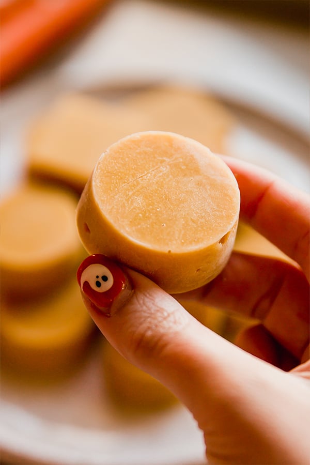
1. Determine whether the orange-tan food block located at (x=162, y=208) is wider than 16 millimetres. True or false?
true
